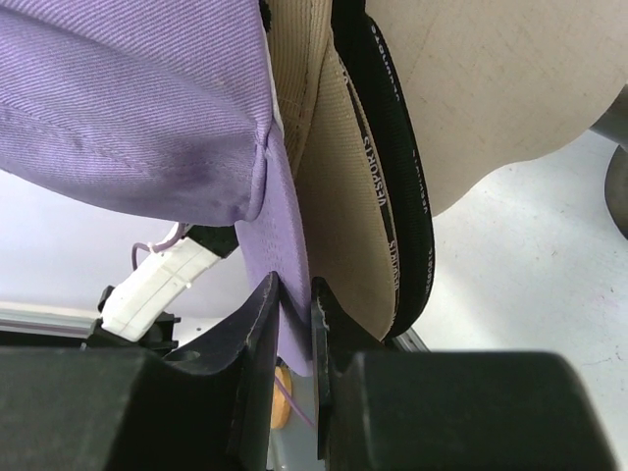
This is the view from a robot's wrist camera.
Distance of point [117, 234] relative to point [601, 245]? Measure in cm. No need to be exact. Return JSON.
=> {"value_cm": 80}
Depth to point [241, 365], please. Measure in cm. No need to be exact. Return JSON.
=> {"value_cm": 7}
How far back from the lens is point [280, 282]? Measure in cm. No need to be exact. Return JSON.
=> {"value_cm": 15}
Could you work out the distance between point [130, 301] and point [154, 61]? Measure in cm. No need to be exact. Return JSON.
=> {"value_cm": 44}
